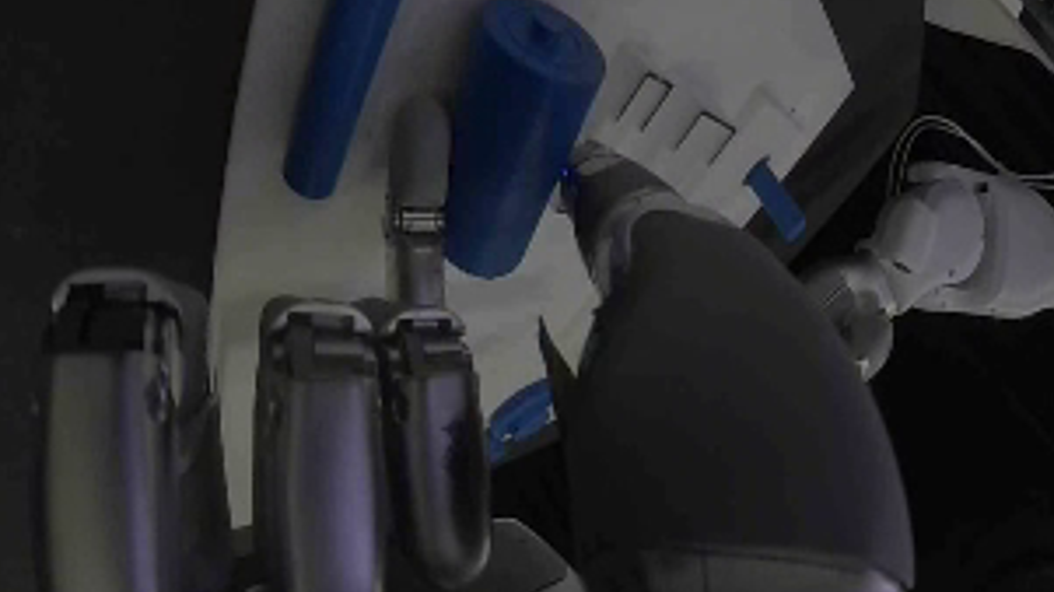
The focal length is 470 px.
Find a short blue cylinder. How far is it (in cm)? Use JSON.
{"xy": [509, 131], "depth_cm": 10.6}
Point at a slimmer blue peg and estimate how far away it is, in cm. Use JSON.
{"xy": [341, 64], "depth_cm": 8.7}
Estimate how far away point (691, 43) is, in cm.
16.4
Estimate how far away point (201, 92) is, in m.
0.09
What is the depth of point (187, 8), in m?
0.08
